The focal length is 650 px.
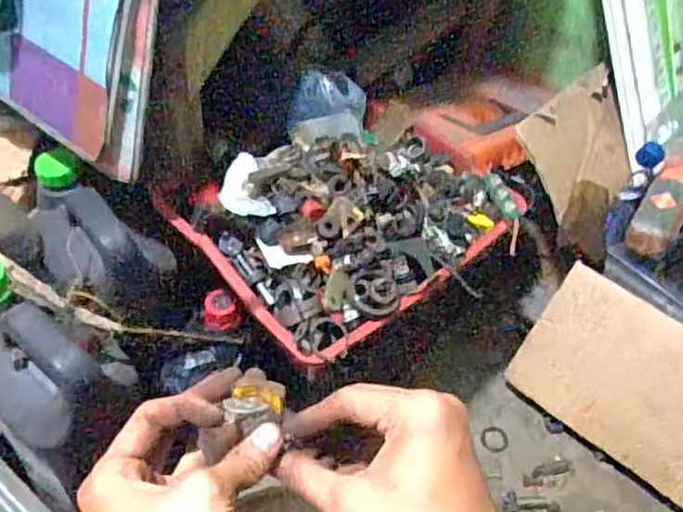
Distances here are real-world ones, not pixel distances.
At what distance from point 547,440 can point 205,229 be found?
1.702 feet

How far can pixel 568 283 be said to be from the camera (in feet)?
2.76

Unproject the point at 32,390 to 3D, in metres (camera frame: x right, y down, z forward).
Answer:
(-0.267, 0.116, 0.559)

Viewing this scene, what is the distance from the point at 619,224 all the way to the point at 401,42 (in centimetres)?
40.4

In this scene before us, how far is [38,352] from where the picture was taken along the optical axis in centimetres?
55.0

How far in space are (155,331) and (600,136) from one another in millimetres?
656

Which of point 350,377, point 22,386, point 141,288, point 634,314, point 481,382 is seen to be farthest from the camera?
point 481,382

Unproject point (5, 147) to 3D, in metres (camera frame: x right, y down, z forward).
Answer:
(-0.383, -0.124, 0.737)

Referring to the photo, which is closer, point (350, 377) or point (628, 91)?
point (350, 377)

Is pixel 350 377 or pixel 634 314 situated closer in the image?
pixel 350 377

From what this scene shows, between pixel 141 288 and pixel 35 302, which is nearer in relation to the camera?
pixel 35 302

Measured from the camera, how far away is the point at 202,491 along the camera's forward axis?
291mm

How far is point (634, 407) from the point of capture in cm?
80.5

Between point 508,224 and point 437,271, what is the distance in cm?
11.7

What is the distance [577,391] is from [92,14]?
0.70 meters

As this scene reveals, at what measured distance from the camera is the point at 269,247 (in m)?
0.60

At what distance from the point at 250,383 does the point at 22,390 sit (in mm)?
311

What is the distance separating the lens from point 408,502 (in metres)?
0.29

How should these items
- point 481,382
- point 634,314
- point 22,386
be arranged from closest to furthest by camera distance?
point 22,386 < point 634,314 < point 481,382

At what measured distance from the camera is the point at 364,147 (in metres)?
0.65

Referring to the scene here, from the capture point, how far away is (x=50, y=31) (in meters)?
0.56

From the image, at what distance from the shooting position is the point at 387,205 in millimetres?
641

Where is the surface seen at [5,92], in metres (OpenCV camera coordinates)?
(-0.331, -0.161, 0.637)
